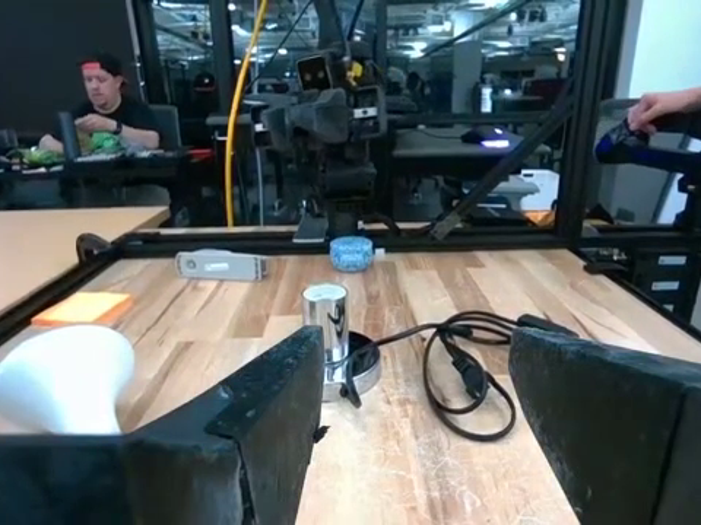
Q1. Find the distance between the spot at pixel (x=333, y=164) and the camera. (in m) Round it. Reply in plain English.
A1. Looking through the camera, the spot at pixel (x=333, y=164) is about 0.70 metres away.

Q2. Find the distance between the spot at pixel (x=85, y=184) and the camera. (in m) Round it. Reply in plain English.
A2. Looking through the camera, the spot at pixel (x=85, y=184) is about 2.32 metres away.

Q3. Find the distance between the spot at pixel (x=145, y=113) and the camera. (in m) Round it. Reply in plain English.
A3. Looking through the camera, the spot at pixel (x=145, y=113) is about 2.51 metres away.

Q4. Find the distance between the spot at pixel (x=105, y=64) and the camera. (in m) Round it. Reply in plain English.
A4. Looking through the camera, the spot at pixel (x=105, y=64) is about 2.29 metres away.

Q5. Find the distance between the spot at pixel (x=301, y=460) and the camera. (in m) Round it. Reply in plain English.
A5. Looking through the camera, the spot at pixel (x=301, y=460) is about 0.08 metres away.

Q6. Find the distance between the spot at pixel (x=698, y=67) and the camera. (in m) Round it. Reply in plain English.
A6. Looking through the camera, the spot at pixel (x=698, y=67) is about 2.59 metres away.

